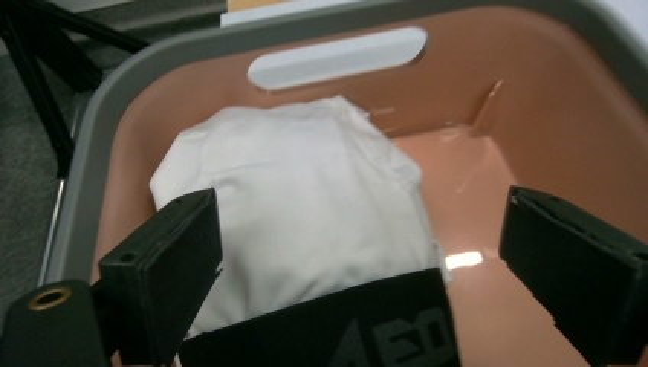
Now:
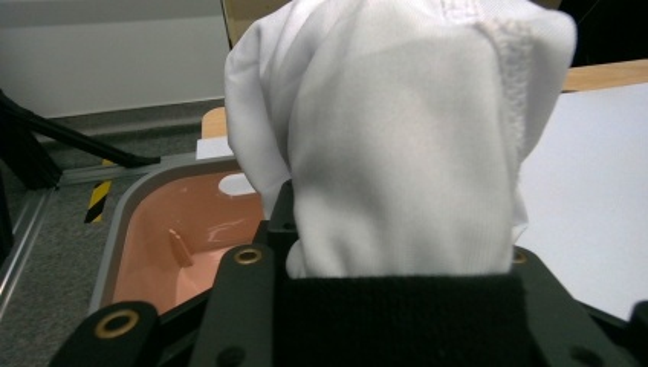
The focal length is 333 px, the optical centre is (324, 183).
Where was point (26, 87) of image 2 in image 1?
out of view
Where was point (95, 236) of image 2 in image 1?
hidden
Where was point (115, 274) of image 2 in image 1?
[91, 224]
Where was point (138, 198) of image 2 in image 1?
[123, 96]
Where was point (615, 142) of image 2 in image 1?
out of view
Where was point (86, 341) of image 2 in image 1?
on the gripper
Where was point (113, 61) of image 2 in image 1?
out of view
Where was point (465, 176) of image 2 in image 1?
out of view
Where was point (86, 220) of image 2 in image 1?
hidden
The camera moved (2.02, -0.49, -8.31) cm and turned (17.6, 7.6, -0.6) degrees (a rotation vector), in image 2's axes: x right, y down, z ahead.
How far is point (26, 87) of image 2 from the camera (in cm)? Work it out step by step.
In image 1: out of view, so can't triangulate
Depth ≈ 122.7 cm
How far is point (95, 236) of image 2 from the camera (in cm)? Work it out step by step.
In image 1: hidden, so can't triangulate
Depth ≈ 104.5 cm
